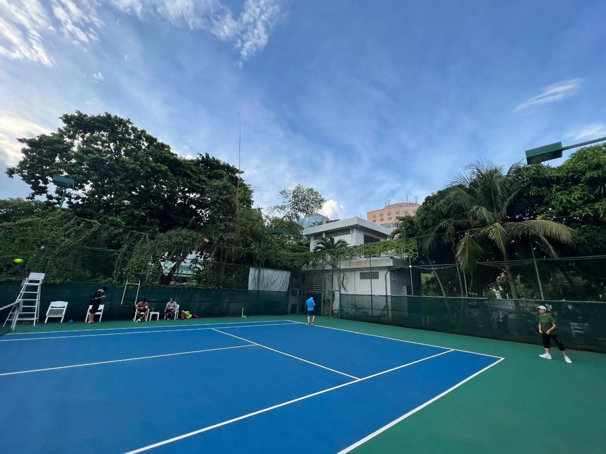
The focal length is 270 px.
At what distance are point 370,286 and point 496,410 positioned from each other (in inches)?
564

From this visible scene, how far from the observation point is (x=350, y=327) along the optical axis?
1344 centimetres

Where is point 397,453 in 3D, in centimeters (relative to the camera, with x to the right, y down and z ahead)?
(104, 251, 294)

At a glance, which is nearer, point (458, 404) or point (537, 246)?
point (458, 404)

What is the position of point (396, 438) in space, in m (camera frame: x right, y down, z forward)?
(1.14, 2.60, 3.26)

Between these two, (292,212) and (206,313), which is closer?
(206,313)

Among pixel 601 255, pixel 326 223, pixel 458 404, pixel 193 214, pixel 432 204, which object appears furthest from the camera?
pixel 326 223

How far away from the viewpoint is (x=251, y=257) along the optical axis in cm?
1870

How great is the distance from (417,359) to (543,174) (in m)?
9.75

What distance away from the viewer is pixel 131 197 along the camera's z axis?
1621 centimetres

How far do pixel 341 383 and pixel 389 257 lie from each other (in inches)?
525

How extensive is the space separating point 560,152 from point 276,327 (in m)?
11.6

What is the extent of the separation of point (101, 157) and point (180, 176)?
4516 millimetres

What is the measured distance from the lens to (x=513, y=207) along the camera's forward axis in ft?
39.6

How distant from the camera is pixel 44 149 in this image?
16.1 metres

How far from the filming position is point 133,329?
1053cm

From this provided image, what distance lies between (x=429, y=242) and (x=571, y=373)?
8.43 metres

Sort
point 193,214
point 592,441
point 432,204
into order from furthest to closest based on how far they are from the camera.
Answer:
point 193,214 → point 432,204 → point 592,441

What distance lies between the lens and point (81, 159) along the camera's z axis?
1579 centimetres

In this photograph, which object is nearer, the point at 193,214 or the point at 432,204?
the point at 432,204

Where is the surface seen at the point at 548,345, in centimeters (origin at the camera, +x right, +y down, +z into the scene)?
(695, 336, 751)

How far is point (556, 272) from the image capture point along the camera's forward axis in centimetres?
1076

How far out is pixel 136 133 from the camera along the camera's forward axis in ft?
58.3
